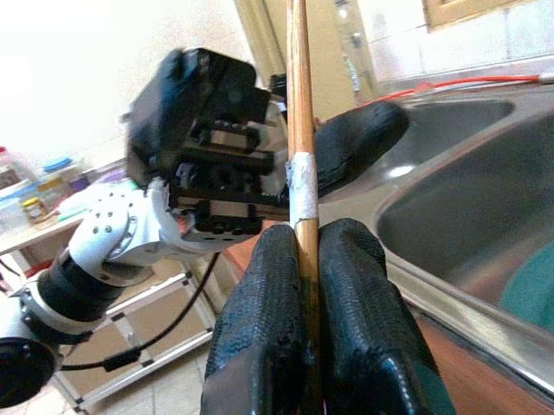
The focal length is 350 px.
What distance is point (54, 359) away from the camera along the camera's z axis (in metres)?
0.268

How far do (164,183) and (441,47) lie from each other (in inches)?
28.01

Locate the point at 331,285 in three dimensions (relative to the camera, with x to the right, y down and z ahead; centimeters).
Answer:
(1.1, 1.6, 7.1)

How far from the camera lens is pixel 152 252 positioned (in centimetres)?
24.5

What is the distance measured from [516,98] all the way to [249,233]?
1.620 feet

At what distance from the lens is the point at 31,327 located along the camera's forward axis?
25.9cm

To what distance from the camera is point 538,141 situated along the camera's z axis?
422mm

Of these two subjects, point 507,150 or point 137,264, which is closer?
point 137,264

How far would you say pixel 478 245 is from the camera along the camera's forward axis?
0.419m

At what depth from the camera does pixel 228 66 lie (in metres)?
0.207

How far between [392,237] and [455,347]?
0.601 ft

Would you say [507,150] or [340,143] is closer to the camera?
[340,143]

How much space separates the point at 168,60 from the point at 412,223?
0.302m

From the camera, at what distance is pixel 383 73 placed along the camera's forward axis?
0.871 metres

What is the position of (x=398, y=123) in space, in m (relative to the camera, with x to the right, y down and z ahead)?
(0.045, -0.031, 0.129)

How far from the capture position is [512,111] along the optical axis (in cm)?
47.5

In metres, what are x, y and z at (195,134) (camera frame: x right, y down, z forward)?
(-0.042, -0.036, 0.179)

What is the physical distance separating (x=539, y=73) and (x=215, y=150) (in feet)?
1.871

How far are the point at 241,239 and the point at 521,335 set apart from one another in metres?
0.154

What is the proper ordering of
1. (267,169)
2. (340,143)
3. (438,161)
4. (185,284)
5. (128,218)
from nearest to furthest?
1. (340,143)
2. (267,169)
3. (128,218)
4. (438,161)
5. (185,284)

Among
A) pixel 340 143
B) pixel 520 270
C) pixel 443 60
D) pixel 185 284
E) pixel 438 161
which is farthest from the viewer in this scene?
pixel 185 284

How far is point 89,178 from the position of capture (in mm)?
1348
